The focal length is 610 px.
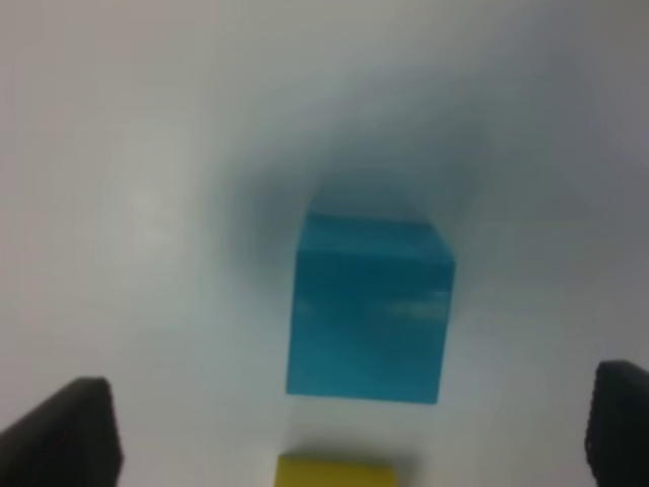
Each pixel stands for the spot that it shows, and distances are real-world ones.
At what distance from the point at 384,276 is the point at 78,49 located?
0.112 meters

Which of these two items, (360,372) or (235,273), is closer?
(360,372)

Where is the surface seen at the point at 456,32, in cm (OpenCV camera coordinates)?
(3.8, -6.1, 17.6)

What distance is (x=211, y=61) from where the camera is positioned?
0.590 feet

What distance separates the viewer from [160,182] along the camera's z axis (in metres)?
0.188

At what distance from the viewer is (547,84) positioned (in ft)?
0.586

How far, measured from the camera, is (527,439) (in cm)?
20.3

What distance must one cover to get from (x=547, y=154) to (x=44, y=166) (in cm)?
15.2

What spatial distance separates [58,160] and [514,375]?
0.158 meters

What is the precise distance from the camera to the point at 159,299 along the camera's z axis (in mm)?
196

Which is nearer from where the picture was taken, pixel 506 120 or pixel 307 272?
pixel 307 272

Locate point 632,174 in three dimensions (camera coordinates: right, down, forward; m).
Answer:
(0.092, -0.022, 0.183)

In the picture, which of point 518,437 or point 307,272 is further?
point 518,437

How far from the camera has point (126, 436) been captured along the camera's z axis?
0.208 meters

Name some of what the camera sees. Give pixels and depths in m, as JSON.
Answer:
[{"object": "sky-blue cube", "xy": [371, 308], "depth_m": 0.153}, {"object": "yellow cube", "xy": [337, 473], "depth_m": 0.205}]

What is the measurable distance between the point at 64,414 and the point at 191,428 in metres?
0.111

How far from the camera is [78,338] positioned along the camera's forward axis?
200 millimetres

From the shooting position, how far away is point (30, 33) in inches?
7.07
